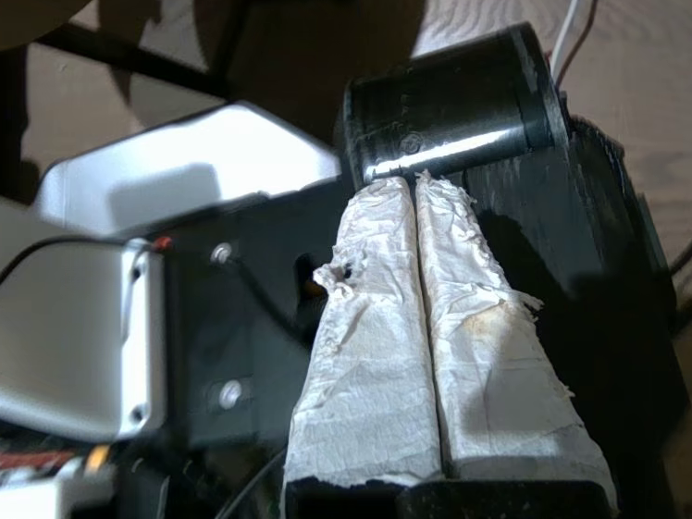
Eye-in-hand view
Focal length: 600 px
1. distance from the surface at (x=50, y=319) to the surface at (x=418, y=415)?
[A] 16.8 cm
[B] 63.9 cm
[C] 124.9 cm
[D] 32.7 cm
D
2. At what distance from the camera does the surface at (x=252, y=28) appear?
[A] 43.9 cm
[B] 84.6 cm
B
3. Taking 120 cm as the threshold, is the surface at (x=607, y=49) beyond it from the camera?
[A] Yes
[B] No
B
4. What's the depth of the surface at (x=50, y=319) in this frame?
[A] 17.8 cm
[B] 34.6 cm
B
5. Say whether the surface at (x=530, y=379) sits closer to the lens than the surface at (x=161, y=1) does.
[A] Yes
[B] No
A
6. How far is the surface at (x=300, y=261) from me, looking through this camera?
[A] 17.9 cm
[B] 66.8 cm
[C] 34.6 cm
C
7. please estimate depth for the surface at (x=418, y=415)
[A] 10.0 cm
[B] 5.1 cm
[C] 7.1 cm
C
